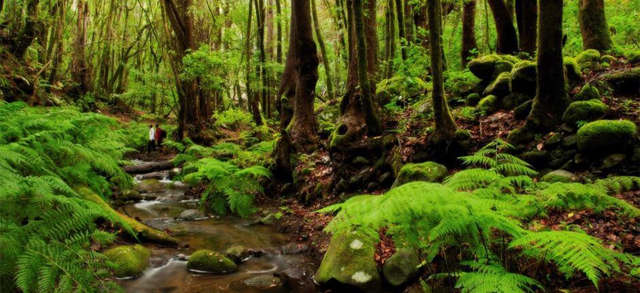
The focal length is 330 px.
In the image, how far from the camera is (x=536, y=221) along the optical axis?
11.2ft

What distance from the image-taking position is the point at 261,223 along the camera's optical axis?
7.52 metres

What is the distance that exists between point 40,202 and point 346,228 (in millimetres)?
2541

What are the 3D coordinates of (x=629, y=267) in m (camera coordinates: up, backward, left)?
(-0.95, -2.60, -2.44)

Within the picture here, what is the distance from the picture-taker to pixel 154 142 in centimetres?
1606

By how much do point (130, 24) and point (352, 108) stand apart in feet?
88.7

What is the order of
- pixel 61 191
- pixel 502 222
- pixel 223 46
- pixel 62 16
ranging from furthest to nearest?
pixel 223 46, pixel 62 16, pixel 61 191, pixel 502 222

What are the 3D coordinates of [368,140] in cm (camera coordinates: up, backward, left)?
(13, -752, -109)

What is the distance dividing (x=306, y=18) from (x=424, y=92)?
4.16 m

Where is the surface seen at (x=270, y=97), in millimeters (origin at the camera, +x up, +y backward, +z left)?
(3265, -22125, 3310)

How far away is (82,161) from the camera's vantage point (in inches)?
176

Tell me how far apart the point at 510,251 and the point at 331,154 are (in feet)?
18.0

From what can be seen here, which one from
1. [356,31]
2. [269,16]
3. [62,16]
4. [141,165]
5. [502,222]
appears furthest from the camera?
[269,16]

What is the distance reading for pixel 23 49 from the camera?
451 inches

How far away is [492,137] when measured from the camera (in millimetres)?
5836

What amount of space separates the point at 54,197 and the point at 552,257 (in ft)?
12.3

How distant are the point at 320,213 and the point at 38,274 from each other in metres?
5.08

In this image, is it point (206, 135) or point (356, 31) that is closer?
point (356, 31)

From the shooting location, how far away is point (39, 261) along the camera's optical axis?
2.26 metres

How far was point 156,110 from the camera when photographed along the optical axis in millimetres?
30547

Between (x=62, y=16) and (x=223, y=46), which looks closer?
(x=62, y=16)

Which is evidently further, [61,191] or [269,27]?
[269,27]

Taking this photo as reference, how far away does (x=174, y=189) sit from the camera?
1086cm
